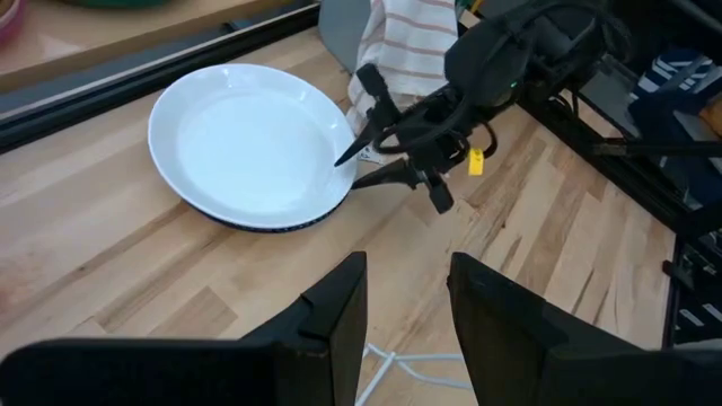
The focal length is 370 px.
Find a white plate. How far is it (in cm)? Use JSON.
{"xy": [249, 131], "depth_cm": 44.4}
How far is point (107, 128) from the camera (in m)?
0.393
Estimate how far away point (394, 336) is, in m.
0.388
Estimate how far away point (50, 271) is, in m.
0.311
